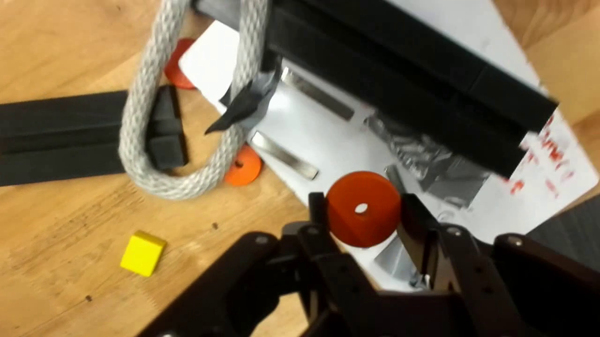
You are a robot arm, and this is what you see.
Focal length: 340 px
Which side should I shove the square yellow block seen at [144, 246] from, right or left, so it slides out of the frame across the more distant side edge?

left

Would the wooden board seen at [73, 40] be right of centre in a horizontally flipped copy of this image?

yes

